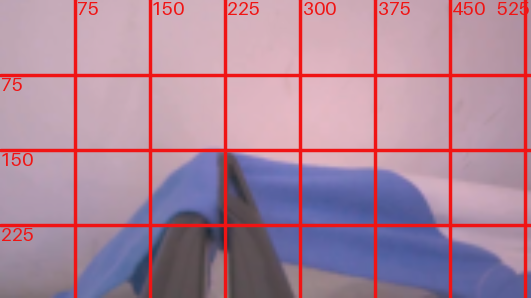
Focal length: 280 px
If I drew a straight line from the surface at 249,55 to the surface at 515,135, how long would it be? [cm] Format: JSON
{"value_cm": 31.1}

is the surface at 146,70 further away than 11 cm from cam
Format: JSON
{"value": true}

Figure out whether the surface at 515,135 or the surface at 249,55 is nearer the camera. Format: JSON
{"value": "surface at 249,55"}

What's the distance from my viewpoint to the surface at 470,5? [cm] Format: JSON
{"value_cm": 36.5}

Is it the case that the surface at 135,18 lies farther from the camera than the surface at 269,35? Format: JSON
{"value": false}

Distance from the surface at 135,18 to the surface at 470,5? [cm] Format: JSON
{"value_cm": 40.5}

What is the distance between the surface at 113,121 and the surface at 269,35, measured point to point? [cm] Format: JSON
{"value_cm": 13.3}

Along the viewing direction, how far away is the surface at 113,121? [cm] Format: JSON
{"value_cm": 20.3}

